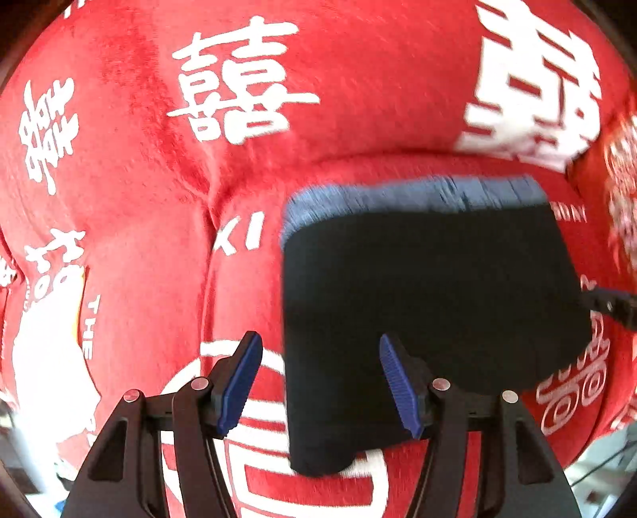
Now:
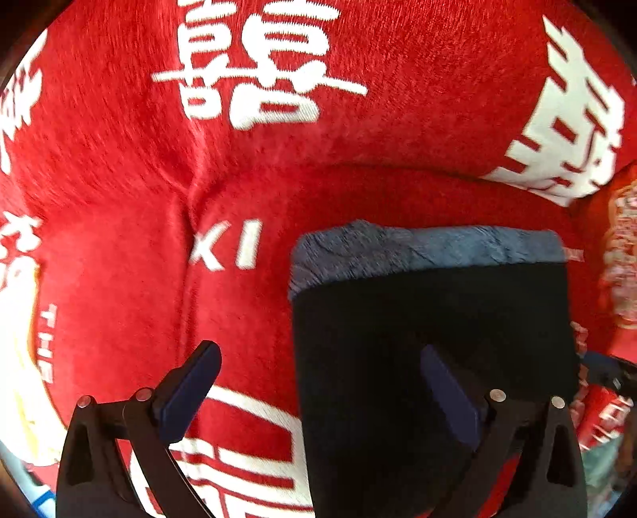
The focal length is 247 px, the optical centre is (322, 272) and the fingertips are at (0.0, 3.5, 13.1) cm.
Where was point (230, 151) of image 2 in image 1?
[233, 161]
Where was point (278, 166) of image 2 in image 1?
[273, 168]
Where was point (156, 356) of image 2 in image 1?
[184, 330]
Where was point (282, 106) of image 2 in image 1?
[261, 122]
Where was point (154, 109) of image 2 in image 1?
[173, 137]
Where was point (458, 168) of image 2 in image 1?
[421, 144]
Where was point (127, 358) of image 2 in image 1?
[159, 332]
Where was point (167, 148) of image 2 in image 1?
[187, 165]
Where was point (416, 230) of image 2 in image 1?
[374, 185]
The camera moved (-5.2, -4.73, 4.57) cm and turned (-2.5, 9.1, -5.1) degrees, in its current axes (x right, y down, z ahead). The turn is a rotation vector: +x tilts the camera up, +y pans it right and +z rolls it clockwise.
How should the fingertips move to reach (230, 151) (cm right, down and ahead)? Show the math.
Same point in image 1: (233, 161)
Lens distortion: noticeable, but triangulation still works here
Corrected for the turn = (233, 161) rotated by (2.5, -9.1, 5.1) degrees = (195, 129)
Shift in x = 195 − 230 = -35 px
Pixels from centre = 195 − 322 = -127 px
Depth = (focal length × move right − pixels from centre × move ahead) / shift = (247 × (-5.2) − (-127) × 4.57) / (-35) = (-1284.4 − (-580.39)) / (-35) = -704.01 / (-35) = 20.1 cm
Right of the camera ≈ -8.6 cm
Down from the camera ≈ -11.5 cm
Offset = (right, down, depth) − fingertips = (-8.6, -11.5, 20.1) − (0.0, 3.5, 13.1) = (-8.6, -15.0, 7.0) cm
Would closing now pinch that exact spot? no
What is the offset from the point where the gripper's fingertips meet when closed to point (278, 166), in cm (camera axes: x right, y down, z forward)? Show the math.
Same point in image 1: (273, 168)
Lens distortion: small
Corrected for the turn = (273, 168) rotated by (2.5, -9.1, 5.1) degrees = (240, 144)
Shift in x = 240 − 278 = -38 px
Pixels from centre = 240 − 322 = -82 px
Depth = (focal length × move right − pixels from centre × move ahead) / shift = (247 × (-5.2) − (-82) × 4.57) / (-38) = (-1284.4 − (-374.74)) / (-38) = -909.66 / (-38) = 23.9 cm
Right of the camera ≈ -4.5 cm
Down from the camera ≈ -11.1 cm
Offset = (right, down, depth) − fingertips = (-4.5, -11.1, 23.9) − (0.0, 3.5, 13.1) = (-4.5, -14.6, 10.8) cm
Would closing now pinch that exact spot? no
